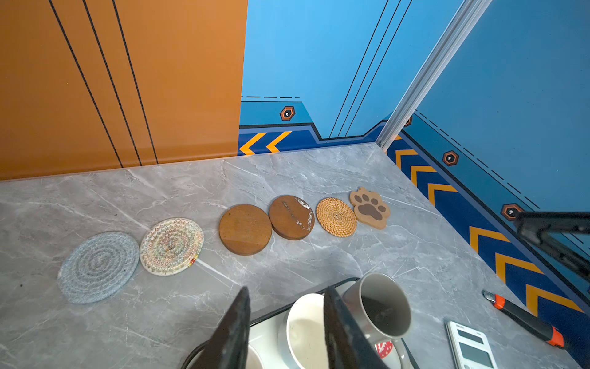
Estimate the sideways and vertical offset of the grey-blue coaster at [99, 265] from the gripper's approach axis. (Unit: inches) left by 12.0 inches, down by 7.0 inches
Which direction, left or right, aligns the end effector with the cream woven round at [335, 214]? right
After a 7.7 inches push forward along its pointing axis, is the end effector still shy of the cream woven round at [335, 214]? yes
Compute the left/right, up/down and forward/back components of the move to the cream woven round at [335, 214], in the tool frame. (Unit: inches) right by 4.9 inches, down by 8.6 inches, forward by 14.6 inches
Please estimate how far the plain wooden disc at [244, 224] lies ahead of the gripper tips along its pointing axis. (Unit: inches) 11.5 inches
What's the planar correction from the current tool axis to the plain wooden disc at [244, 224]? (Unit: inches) left by 3.4 inches, down by 7.3 inches
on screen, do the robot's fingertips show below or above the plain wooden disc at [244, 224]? below
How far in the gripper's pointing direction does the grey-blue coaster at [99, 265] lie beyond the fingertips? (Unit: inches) 7.3 inches
